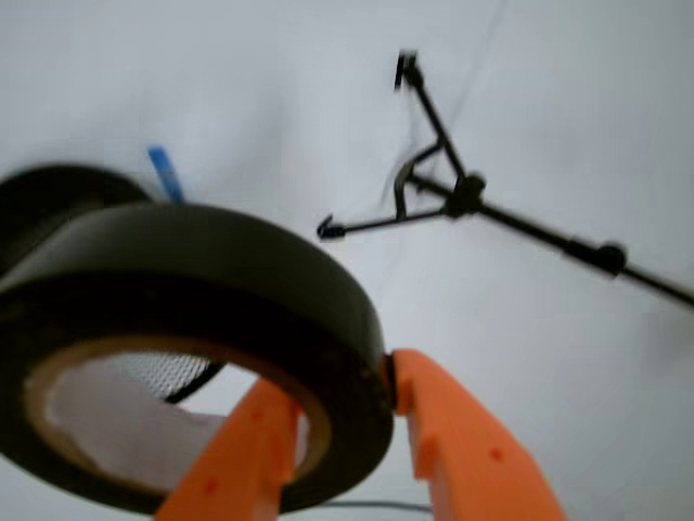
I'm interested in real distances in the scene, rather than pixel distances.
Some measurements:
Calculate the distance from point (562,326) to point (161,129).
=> around 17.3 in
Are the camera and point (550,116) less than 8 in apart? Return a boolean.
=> false
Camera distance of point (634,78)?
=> around 12.6 in
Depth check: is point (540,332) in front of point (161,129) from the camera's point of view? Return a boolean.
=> false
